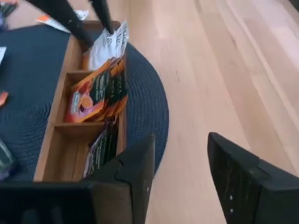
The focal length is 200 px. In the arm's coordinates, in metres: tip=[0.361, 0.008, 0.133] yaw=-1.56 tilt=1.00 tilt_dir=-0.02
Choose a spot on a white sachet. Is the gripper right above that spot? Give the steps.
White sachet: at (109, 42)
Where the gripper would land: (167, 203)
Gap right in the image ≈ -0.082 m
Gap up in the image ≈ 0.184 m
Image right, in the arm's axes = (cos(yaw), sin(yaw)) = (cos(-1.56), sin(-1.56)) = (0.011, -1.000)
Image up, in the arm's axes = (-sin(yaw), cos(yaw)) = (1.000, 0.011)
Move = gap right × image right + gap up × image up = -0.082 × (0.011, -1.000) + 0.184 × (1.000, 0.011) = (0.183, 0.084) m
Goal = tip + move = (0.361, 0.008) + (0.183, 0.084) = (0.544, 0.092) m
Length of the move = √(0.183² + 0.084²) = 0.201 m
Lined up (within 0.02 m)? 0.201 ≥ 0.02, so no
